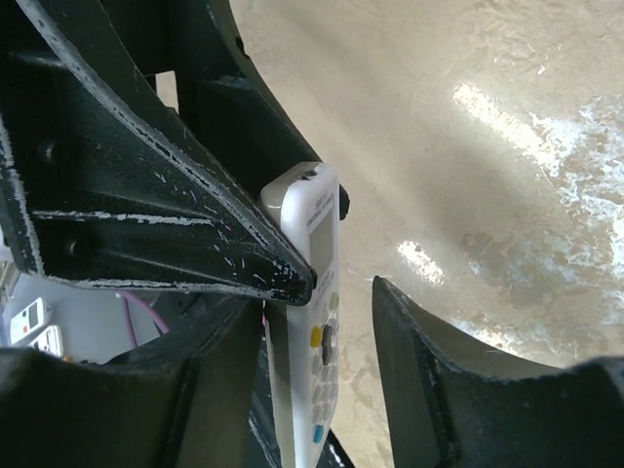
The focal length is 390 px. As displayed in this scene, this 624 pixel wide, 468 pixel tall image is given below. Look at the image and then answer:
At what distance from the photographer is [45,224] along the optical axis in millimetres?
105

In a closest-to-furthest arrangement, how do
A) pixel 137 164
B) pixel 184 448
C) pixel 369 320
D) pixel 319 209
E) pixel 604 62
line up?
pixel 184 448 < pixel 137 164 < pixel 319 209 < pixel 604 62 < pixel 369 320

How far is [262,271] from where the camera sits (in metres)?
0.114

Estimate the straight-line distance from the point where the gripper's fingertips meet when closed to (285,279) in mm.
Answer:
37

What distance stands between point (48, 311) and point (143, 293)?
26.3cm

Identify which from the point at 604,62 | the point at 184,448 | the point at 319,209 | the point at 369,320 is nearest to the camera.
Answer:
the point at 184,448

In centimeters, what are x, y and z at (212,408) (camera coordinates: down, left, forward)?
(3.5, 2.3, 8.0)

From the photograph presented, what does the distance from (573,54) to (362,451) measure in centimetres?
30.7

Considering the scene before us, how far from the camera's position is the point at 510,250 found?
0.242 m

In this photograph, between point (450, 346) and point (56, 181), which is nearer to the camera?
point (450, 346)

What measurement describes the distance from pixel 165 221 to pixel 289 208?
36mm

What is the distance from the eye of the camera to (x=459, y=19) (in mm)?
271

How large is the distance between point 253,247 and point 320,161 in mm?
60

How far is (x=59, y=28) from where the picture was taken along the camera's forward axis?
3.12 inches

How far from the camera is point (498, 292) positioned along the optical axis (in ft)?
0.802

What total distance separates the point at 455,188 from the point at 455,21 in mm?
121

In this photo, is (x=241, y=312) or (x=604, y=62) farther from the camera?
(x=604, y=62)

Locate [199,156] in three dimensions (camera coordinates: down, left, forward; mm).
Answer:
(-22, 32, 100)

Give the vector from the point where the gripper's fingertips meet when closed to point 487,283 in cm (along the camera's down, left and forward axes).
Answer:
(1.0, -11.1, 9.9)

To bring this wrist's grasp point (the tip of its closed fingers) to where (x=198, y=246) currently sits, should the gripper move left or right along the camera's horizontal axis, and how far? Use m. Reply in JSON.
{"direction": "left", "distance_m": 0.035}

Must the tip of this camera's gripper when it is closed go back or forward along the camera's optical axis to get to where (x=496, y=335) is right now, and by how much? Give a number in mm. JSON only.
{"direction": "forward", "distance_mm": 94}

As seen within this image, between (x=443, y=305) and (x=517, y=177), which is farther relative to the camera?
(x=443, y=305)

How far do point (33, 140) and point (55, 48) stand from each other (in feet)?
0.088

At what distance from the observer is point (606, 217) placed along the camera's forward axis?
214 millimetres

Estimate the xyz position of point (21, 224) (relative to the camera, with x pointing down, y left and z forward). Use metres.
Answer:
(-0.004, 0.080, 0.102)

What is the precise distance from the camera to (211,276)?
0.388 ft

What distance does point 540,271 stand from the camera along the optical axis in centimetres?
23.1
